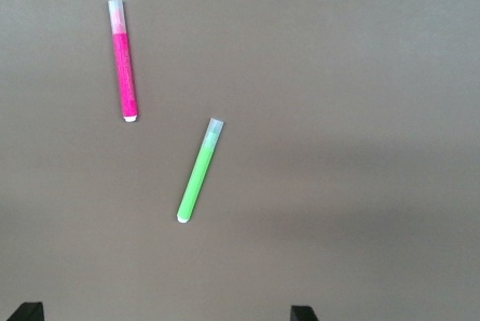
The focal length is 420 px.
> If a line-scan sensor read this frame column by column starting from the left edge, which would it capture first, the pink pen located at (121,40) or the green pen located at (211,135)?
The pink pen
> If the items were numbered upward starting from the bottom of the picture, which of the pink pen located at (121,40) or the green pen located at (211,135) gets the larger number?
The pink pen
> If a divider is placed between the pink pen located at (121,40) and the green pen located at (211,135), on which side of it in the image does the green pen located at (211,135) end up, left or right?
Right
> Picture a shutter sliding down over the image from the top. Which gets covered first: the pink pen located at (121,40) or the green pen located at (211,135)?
The pink pen
